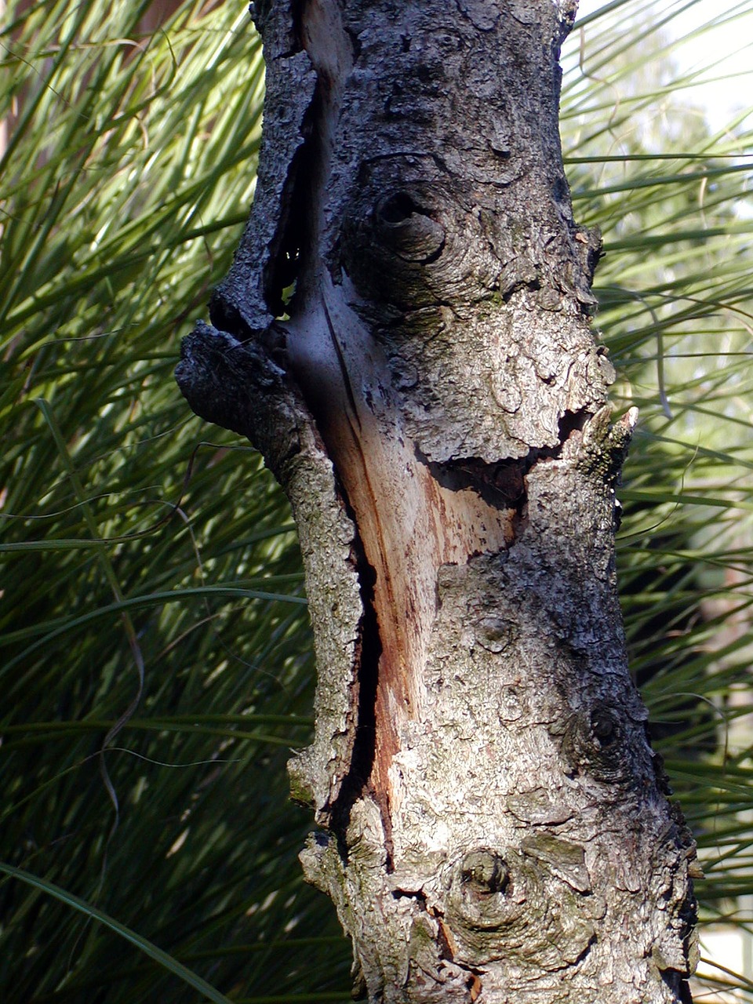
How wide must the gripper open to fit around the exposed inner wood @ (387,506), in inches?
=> ~2.5 in
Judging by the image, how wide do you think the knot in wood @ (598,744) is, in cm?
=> ~2.4 cm
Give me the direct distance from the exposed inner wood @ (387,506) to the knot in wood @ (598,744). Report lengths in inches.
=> ~4.9 in
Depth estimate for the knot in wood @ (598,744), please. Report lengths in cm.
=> ~49.0 cm
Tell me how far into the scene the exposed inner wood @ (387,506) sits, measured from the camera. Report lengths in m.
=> ~0.531 m
